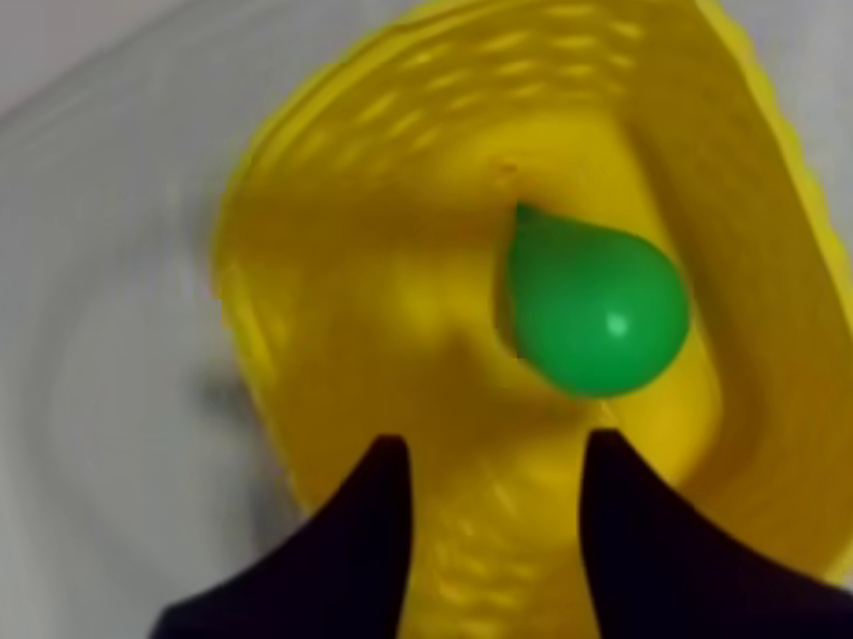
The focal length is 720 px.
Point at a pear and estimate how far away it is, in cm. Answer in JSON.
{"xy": [593, 301], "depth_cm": 24.7}
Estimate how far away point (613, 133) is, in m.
0.311
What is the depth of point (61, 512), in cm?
41.2
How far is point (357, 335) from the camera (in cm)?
29.0
